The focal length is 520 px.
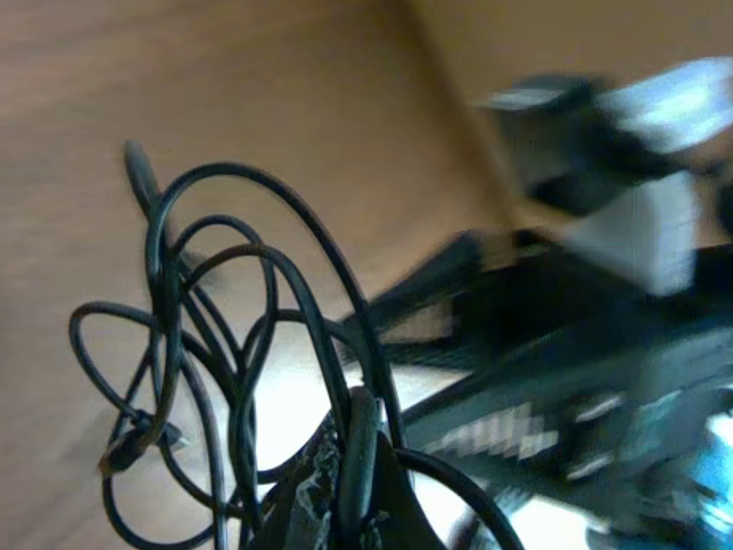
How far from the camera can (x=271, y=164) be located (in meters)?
0.492

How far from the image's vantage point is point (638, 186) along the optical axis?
0.159m

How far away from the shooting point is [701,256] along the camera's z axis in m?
0.191

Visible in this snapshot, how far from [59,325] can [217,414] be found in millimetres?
130

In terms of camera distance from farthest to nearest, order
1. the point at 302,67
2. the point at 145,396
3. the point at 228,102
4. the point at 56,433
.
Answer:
the point at 302,67 → the point at 228,102 → the point at 145,396 → the point at 56,433

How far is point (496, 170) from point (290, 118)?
1.323ft

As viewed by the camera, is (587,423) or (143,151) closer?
(587,423)

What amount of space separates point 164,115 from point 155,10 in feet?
0.317

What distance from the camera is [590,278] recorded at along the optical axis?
18.2 cm

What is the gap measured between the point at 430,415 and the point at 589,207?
0.287ft

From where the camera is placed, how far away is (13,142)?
33.9 cm

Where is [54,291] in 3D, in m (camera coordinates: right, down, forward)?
(-0.208, 0.011, 0.340)

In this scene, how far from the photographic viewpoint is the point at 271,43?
52.5 cm

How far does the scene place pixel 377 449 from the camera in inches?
3.29

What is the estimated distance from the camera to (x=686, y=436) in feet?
0.522

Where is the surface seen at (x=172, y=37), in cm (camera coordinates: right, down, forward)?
(-16.8, -20.7, 44.4)

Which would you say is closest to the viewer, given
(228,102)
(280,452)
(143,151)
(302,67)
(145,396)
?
(145,396)

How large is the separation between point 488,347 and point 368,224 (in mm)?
363

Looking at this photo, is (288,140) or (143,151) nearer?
(143,151)

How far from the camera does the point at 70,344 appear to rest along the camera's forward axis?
1.113 ft

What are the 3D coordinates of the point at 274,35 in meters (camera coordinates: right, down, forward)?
(-0.095, -0.248, 0.531)

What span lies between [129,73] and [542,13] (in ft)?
1.695

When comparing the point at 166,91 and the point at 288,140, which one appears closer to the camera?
the point at 166,91
